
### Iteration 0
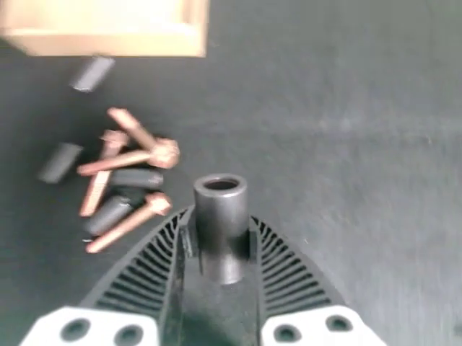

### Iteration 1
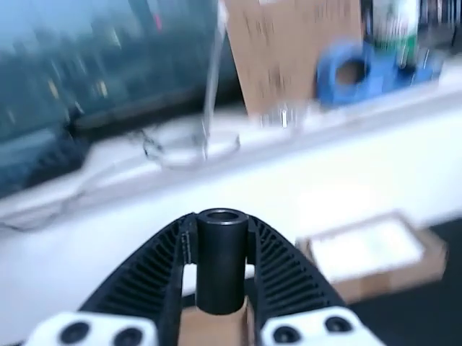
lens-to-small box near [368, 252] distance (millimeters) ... 532
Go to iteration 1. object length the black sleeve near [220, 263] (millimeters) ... 41
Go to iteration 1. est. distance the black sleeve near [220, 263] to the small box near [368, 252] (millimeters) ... 480
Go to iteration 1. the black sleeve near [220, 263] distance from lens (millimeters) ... 123
